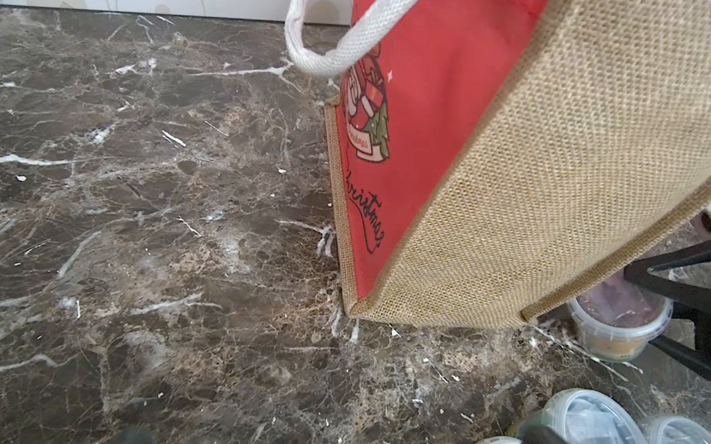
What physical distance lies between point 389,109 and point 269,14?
380 millimetres

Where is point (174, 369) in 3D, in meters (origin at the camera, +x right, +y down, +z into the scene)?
(-0.121, 0.092, 0.240)

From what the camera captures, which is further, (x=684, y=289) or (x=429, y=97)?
(x=684, y=289)

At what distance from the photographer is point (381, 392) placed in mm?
276

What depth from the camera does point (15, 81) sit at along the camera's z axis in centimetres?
32.6

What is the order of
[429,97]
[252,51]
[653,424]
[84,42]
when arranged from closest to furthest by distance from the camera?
[429,97], [653,424], [84,42], [252,51]

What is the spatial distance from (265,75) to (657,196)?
380 mm

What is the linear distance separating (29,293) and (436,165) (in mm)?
275

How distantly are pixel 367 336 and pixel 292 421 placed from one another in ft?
0.27

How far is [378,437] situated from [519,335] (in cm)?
16.5

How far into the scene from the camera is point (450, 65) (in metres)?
0.20

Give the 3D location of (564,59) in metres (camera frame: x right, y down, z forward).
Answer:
(0.083, -0.060, 0.157)

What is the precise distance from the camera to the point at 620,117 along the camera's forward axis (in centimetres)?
17.9

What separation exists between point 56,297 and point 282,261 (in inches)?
6.19

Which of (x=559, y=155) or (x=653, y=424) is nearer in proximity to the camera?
(x=559, y=155)

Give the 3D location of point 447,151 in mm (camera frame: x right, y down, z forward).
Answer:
(50, -36, 212)

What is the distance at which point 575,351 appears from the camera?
1.168ft

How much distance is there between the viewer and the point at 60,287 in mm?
245

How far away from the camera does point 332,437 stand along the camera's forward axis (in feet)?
0.82

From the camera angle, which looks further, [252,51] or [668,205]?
[252,51]

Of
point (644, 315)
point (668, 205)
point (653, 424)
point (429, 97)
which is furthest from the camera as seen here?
point (644, 315)

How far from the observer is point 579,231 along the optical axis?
9.38 inches

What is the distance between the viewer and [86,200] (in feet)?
0.94
